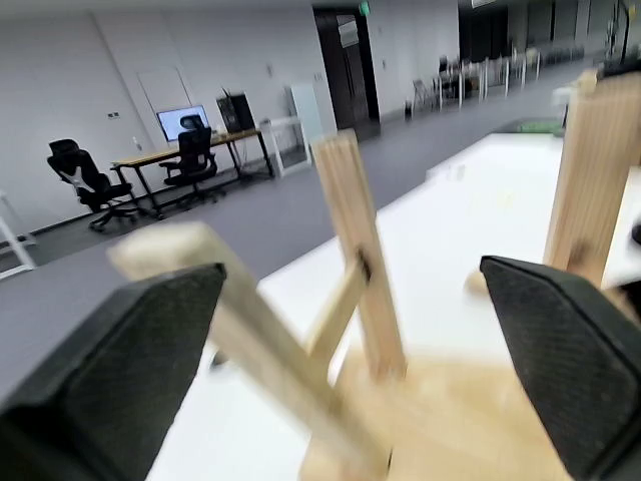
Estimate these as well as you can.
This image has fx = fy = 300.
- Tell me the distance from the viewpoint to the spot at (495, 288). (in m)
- 0.093 m
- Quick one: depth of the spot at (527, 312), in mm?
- 76 mm
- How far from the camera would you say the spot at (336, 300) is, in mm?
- 187 mm
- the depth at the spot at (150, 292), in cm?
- 6.5 cm
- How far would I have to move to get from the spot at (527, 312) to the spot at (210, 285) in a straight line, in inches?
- 3.4 in
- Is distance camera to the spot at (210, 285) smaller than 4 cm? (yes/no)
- no
